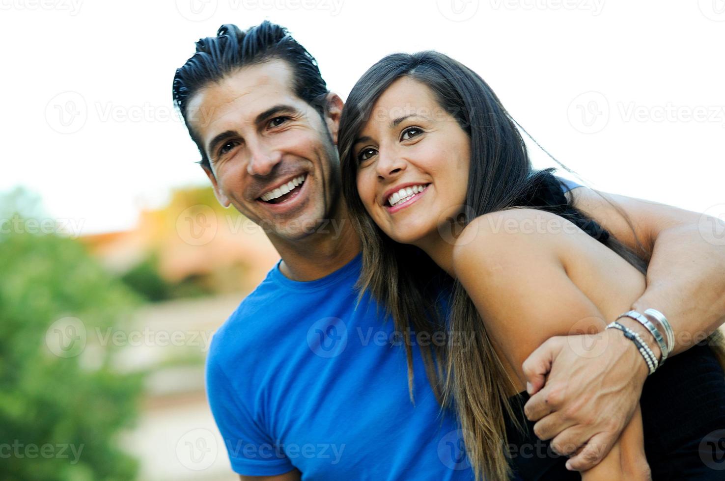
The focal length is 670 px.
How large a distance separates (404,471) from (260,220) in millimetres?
994

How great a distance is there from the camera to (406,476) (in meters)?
2.12

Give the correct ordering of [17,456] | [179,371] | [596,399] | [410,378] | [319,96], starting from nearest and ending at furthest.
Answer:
[596,399], [410,378], [319,96], [17,456], [179,371]

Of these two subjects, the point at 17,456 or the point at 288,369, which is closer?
the point at 288,369

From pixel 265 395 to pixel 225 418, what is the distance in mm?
223

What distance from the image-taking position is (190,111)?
2.53 metres

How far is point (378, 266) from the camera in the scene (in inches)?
88.1

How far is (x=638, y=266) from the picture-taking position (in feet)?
6.23

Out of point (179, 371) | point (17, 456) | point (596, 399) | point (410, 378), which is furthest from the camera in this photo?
point (179, 371)

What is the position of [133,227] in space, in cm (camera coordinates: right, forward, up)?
(-464, 1364, 25)

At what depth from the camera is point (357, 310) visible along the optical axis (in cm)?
233

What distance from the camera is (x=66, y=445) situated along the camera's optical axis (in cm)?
504

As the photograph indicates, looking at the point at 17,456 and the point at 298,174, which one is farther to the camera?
the point at 17,456

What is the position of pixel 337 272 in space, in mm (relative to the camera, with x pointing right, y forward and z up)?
(-90, 2436, -115)

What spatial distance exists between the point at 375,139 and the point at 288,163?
1.41 ft

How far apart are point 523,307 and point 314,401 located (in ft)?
3.19

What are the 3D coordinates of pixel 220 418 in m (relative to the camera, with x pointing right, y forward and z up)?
(-0.53, 2.50, -0.66)

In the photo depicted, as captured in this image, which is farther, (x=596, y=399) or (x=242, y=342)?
(x=242, y=342)

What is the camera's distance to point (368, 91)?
207 centimetres

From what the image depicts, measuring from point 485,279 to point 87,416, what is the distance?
4532 mm

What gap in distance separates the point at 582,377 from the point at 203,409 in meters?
8.66

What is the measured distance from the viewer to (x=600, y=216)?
2020 mm

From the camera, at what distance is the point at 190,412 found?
30.7ft
